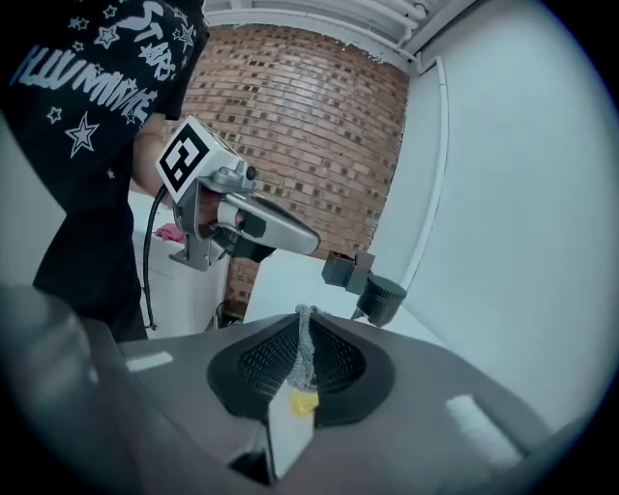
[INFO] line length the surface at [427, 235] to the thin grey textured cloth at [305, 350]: 660 mm
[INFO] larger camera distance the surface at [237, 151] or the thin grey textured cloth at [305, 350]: the surface at [237, 151]
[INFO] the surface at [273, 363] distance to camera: 72 mm
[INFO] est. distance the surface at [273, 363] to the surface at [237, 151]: 930 mm
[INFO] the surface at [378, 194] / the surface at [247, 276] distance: 983 mm
